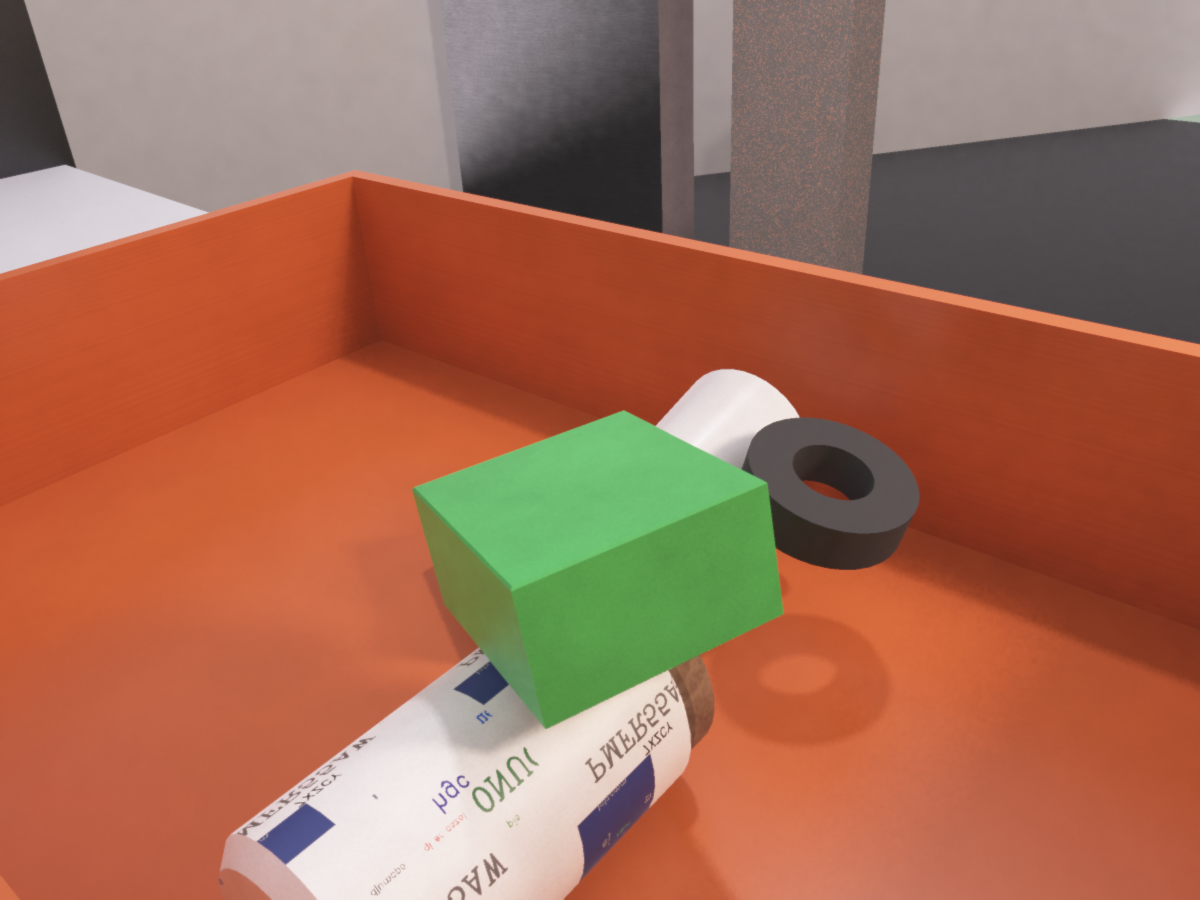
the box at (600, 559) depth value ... 26.5 cm
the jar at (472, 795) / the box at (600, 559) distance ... 7.3 cm
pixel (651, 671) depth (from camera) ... 28.4 cm
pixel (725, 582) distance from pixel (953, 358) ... 20.2 cm
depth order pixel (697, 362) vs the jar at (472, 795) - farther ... pixel (697, 362)
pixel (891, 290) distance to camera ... 44.0 cm
